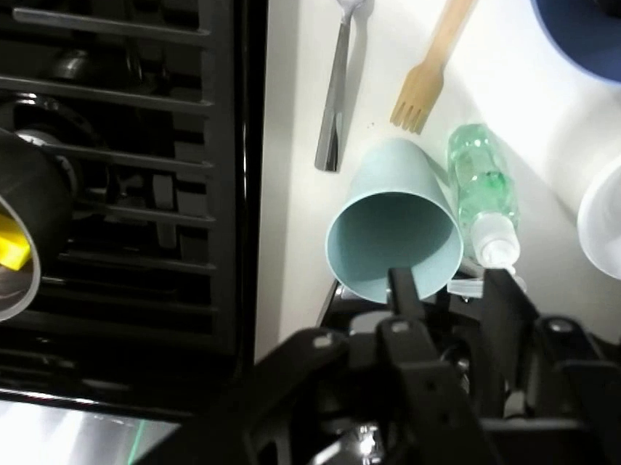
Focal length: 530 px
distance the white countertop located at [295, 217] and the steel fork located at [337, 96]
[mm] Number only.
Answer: 123
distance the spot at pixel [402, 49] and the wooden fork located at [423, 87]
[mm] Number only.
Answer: 33
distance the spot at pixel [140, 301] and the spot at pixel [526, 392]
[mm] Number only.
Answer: 465
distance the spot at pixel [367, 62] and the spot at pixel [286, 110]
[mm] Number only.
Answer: 77
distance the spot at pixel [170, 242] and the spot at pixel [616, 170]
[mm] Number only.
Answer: 402
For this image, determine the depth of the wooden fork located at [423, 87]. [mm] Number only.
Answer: 411
